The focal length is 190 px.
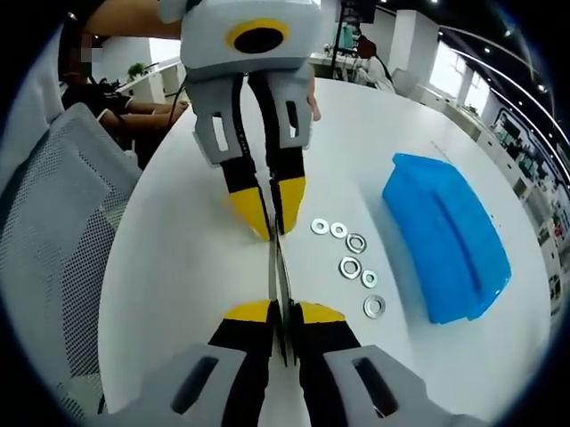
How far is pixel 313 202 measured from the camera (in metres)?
0.181

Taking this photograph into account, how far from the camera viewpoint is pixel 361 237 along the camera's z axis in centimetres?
15.9

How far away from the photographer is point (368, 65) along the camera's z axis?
148.1 cm

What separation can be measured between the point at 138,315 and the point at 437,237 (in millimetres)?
246

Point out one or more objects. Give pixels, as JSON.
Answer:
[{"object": "grey mesh chair", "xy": [53, 223]}]

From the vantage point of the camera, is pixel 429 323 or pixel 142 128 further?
pixel 142 128

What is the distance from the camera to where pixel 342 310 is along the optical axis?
121 millimetres

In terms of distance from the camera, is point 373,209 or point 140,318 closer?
point 140,318

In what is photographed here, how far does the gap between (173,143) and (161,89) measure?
3.523m

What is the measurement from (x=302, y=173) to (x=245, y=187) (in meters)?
0.041

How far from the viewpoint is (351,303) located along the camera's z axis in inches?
4.88

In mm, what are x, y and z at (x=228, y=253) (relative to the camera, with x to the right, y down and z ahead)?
(-46, 29, 142)

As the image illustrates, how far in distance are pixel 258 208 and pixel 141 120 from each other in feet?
2.255

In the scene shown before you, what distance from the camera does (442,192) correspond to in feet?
0.632

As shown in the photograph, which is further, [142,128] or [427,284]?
[142,128]

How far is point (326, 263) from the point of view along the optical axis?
0.470ft

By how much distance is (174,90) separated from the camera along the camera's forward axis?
2684 millimetres

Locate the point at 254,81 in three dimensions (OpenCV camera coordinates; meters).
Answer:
(-0.022, -0.093, 0.102)
